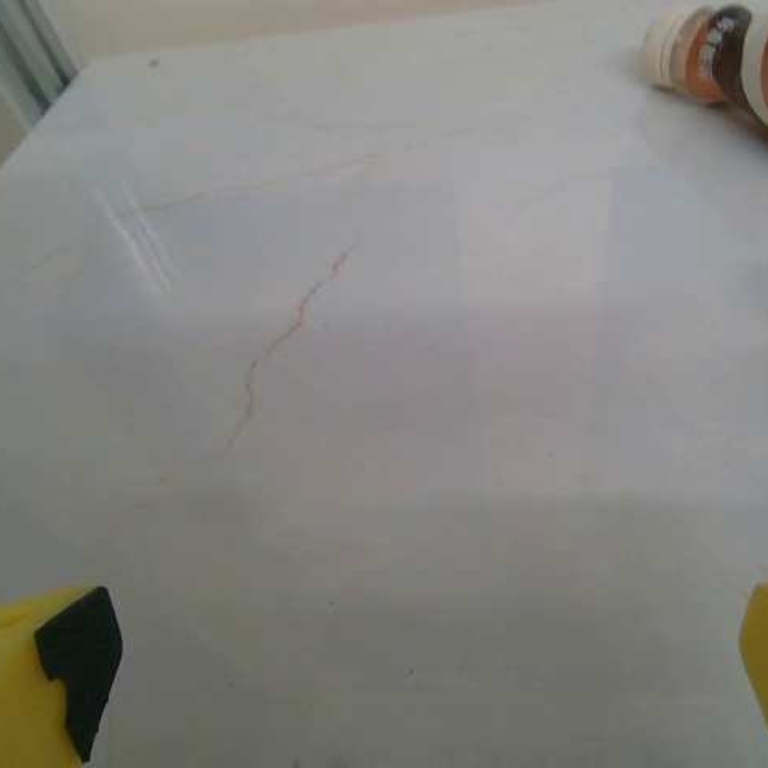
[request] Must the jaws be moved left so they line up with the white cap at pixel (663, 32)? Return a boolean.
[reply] false
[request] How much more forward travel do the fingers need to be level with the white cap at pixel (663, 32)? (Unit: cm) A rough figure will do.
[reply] 25 cm from the fingertips.
